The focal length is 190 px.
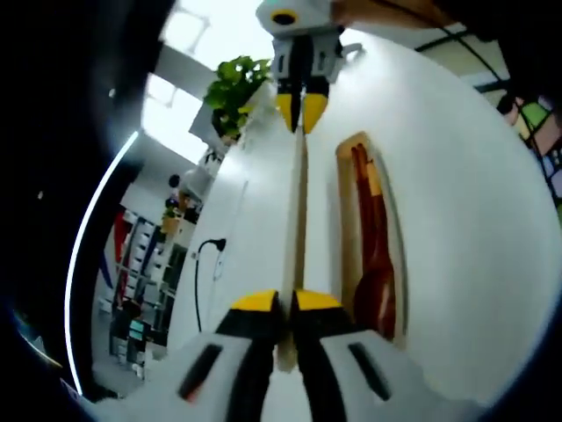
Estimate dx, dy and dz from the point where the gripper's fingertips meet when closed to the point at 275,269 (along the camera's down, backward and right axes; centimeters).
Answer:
(3.8, -13.3, -1.3)

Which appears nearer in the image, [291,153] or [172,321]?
[291,153]

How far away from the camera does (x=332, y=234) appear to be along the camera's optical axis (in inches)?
8.17

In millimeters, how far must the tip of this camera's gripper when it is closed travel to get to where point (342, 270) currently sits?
67

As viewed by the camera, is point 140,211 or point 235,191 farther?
point 140,211

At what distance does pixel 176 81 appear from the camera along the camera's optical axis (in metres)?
1.981

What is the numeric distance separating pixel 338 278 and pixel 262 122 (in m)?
0.843

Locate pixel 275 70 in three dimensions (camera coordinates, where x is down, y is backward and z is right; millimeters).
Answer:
(-166, -176, -13)

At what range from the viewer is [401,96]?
0.655 feet

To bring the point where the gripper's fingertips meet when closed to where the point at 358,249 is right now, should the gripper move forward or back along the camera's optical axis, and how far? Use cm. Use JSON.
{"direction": "forward", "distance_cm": 4.5}

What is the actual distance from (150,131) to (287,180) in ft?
14.309

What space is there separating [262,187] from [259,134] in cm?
41.4

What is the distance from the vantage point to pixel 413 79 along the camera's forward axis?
0.618 ft

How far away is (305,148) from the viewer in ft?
0.625

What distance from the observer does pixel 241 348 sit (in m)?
0.049

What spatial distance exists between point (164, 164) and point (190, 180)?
2.632 m

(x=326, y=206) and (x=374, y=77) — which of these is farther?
(x=374, y=77)

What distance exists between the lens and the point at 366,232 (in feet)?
0.538

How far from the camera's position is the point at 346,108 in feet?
1.002

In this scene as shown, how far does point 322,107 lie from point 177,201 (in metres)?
3.113

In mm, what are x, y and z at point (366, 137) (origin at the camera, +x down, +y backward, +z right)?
(-89, -203, 101)

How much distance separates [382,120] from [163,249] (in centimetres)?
326.4

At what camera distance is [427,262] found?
11.0 centimetres

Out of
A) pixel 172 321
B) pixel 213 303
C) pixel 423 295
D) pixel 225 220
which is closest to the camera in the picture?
pixel 423 295

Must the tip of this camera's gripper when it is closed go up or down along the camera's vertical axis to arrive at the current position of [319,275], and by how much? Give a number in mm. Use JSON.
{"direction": "down", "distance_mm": 25}

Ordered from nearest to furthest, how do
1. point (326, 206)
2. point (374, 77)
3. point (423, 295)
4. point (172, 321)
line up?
point (423, 295) → point (326, 206) → point (374, 77) → point (172, 321)

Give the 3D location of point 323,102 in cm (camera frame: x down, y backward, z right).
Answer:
(-11.1, -16.8, 3.9)
